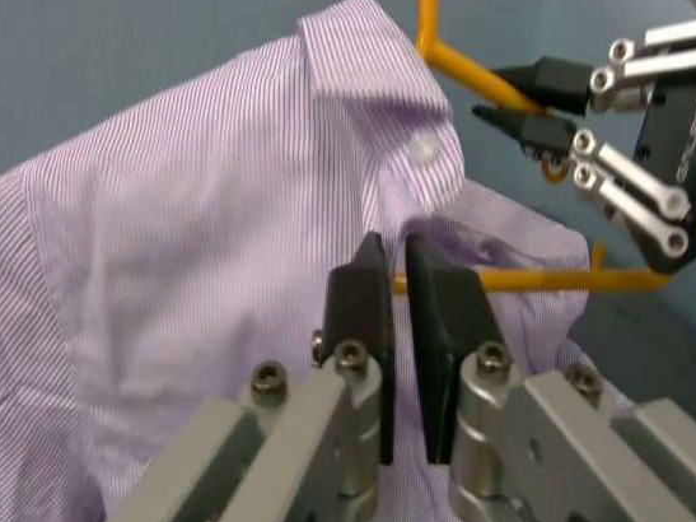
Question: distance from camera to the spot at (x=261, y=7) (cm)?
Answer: Roughly 54 cm from the viewpoint.

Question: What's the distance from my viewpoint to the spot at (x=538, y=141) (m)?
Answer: Estimated at 0.22 m.

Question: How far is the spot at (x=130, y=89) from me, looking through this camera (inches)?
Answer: It's 21 in away.

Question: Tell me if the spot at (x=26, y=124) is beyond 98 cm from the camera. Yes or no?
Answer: no

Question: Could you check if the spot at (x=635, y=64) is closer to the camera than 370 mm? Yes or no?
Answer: yes

